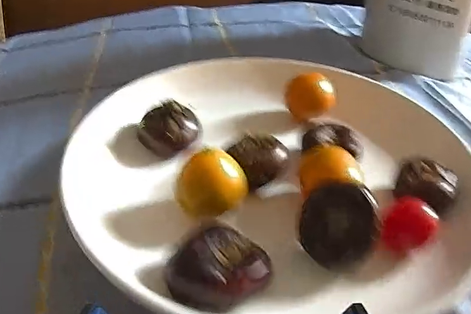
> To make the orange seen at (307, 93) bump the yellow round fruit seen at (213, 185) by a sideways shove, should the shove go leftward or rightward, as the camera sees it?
leftward
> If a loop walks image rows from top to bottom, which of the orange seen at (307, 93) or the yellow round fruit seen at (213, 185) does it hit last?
the yellow round fruit
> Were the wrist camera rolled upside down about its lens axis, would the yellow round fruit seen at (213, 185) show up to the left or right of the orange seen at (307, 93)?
right
